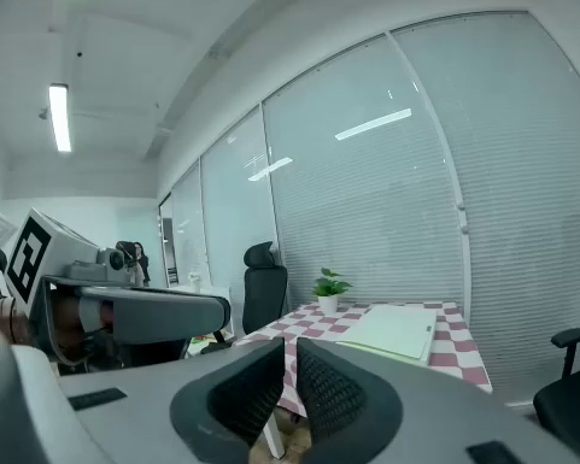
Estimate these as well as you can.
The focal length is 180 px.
**Question:** Estimate how far from the lens point (x=298, y=101) is. Report lengths in m.
**Answer:** 1.23

**Question:** Is point (x=332, y=357) less than 0.2 m out from the lens? Write 1 for yes and 0 for no.
**Answer:** 1

**Question:** How far is point (x=392, y=288) from point (x=324, y=327) (m)?
**Answer:** 0.44

**Question:** Which lies at a shorter distance from the camera: point (x=392, y=288) or point (x=126, y=172)?
**Answer:** point (x=392, y=288)

**Question:** Depth estimate for point (x=324, y=327), please. Report lengths in m.
**Answer:** 0.70

